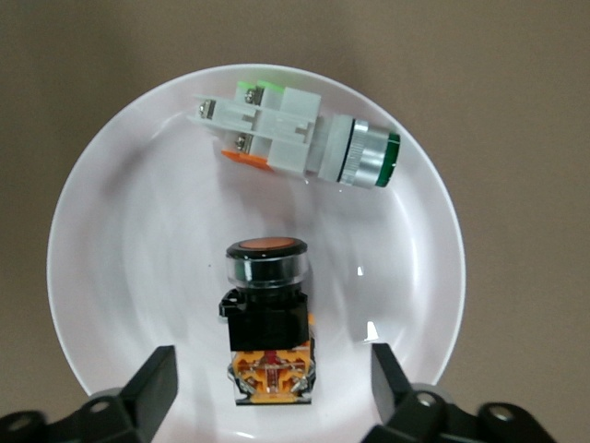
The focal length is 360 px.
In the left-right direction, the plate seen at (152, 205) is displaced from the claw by 6 centimetres left.
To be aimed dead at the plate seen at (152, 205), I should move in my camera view up.
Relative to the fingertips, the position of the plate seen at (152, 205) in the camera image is higher.
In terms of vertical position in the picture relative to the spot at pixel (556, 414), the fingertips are further up.
